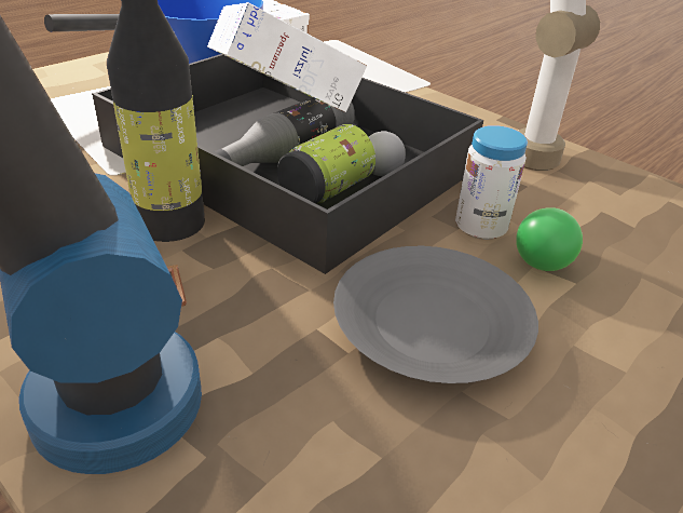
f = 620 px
(1) Say whether the plate located at (436, 314) sits closer to the lens than the jar located at (327, 163) does. Write 1 for yes and 0 for no.
Solution: 1
(2) The bottle located at (285, 132) is further than the box located at (287, 54) by how much? No need to be exact.
Solution: Approx. 11 centimeters.
(3) Can you tell how far the spot at (233, 122) is from the camera? No need to be exact.
Solution: Approx. 91 centimeters.
(4) If you measured straight from the spot at (531, 436) to the bottle located at (285, 132) with a ruler, what would you get? No need to be exact.
Solution: Approx. 47 centimeters.
(5) Kindly provide the distance between the spot at (233, 122) and the spot at (569, 231). No need to be exact.
Solution: Approx. 51 centimeters.
(6) I want to know how far the spot at (67, 208) is from the camera. No need to be exact.
Solution: Approx. 35 centimeters.
(7) I want to know how far the plate located at (436, 314) is from the jar located at (327, 163). No need to be exact.
Solution: Approx. 22 centimeters.
(8) I'm trying to tell which is farther from the camera, the spot at (418, 84) or the spot at (136, 248).
Solution: The spot at (418, 84).
